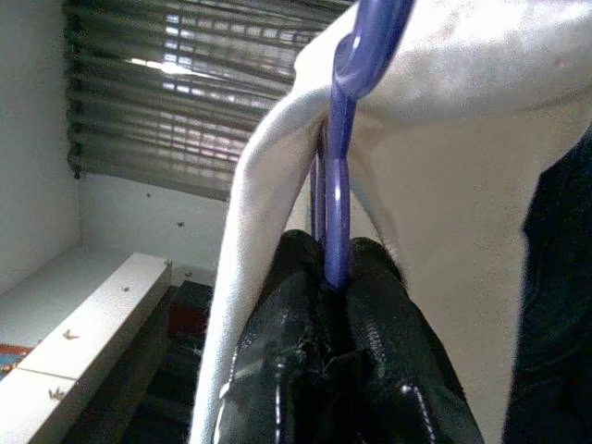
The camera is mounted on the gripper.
Prompt: what depth is the point at 397,299 at
Response: 6.6 centimetres

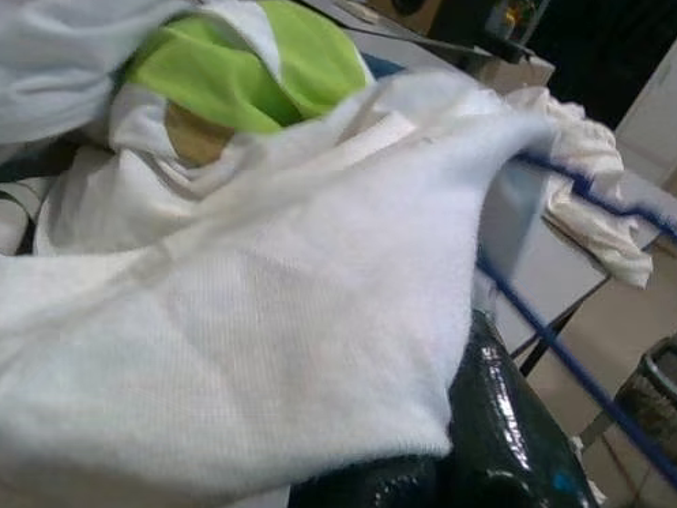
Prompt: what depth is the point at 266,380 at
Response: 5.8 centimetres

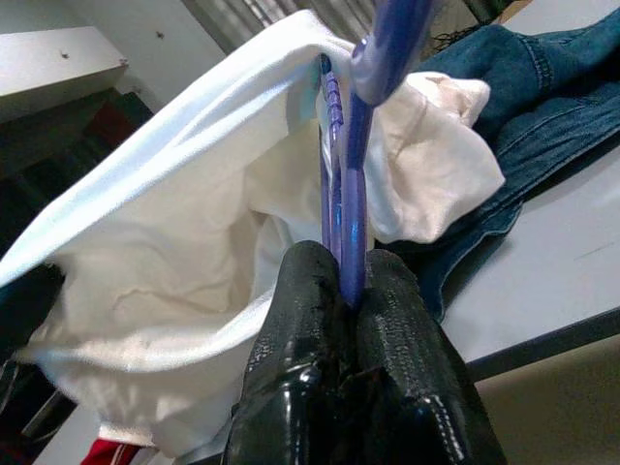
Prompt: what depth is the point at 352,315 at
Response: 7.1 centimetres

